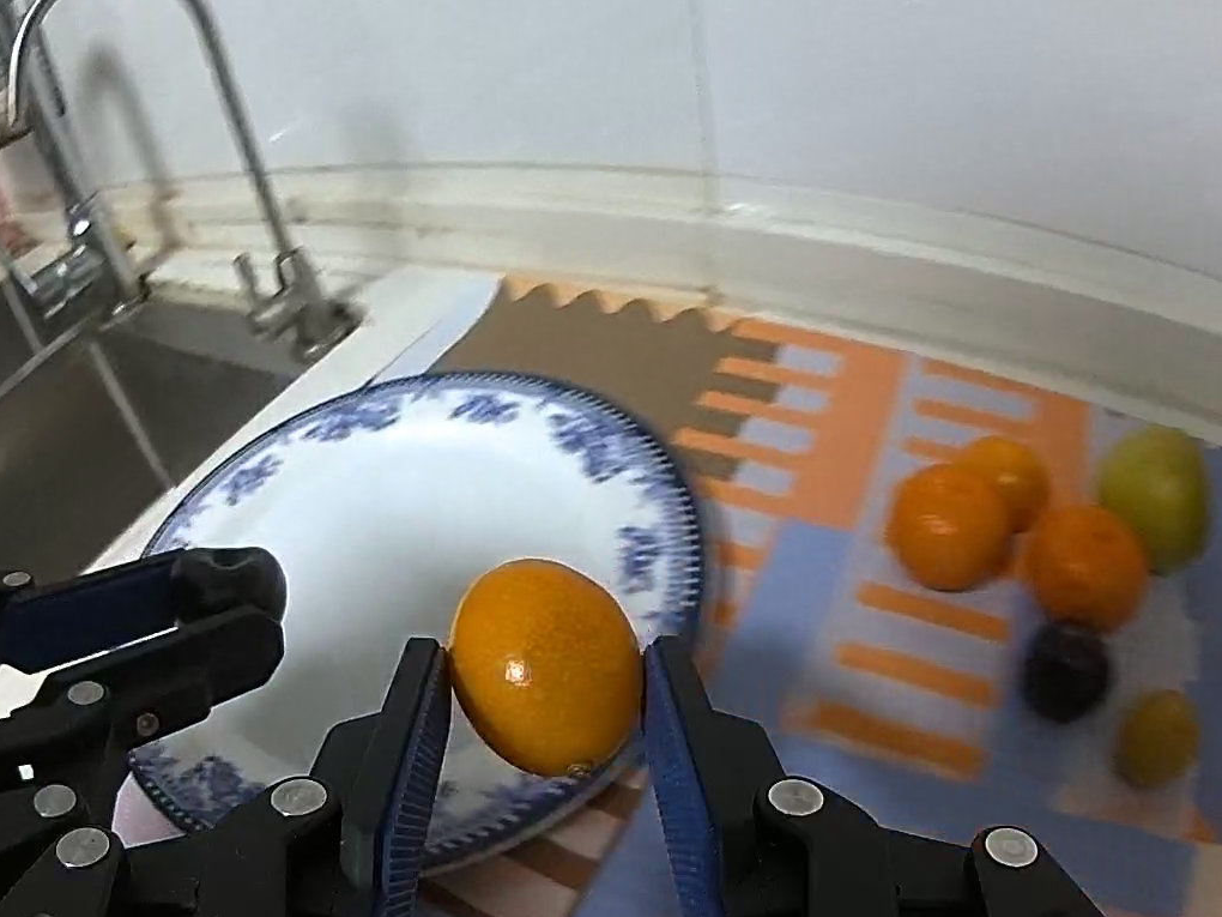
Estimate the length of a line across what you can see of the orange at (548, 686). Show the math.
Actual size ≈ 3.8 cm
Opposite edges: (524, 560), (565, 773)
Size in pixels = √((565 - 524)² + (773 - 560)²) = 217 px
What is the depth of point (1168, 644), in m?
0.172
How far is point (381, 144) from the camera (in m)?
0.430
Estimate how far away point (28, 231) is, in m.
0.811
